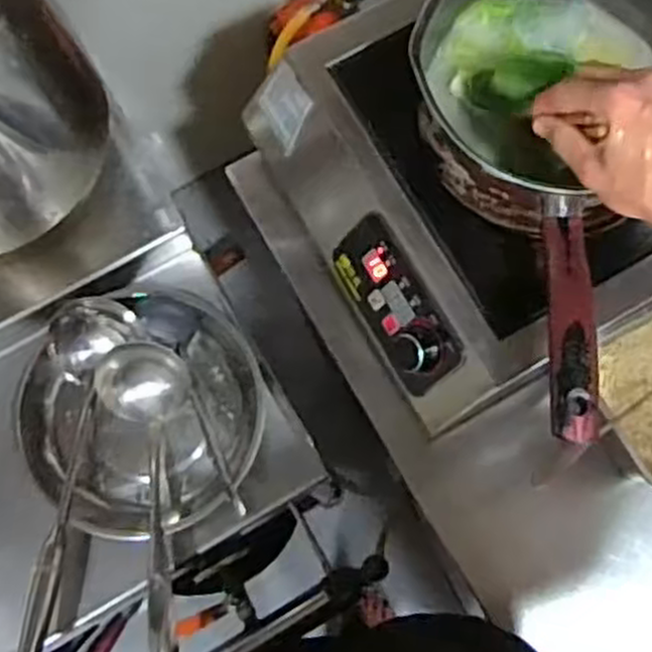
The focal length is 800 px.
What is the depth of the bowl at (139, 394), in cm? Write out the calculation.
Edge pixels: (15, 414), (265, 414)
Real size ≈ 25.5 cm
Size in pixels = 265 - 15 = 250 px
Distance = focal length · real size / size in pixels = 800 · 25.5 / 250 = 81.6 cm
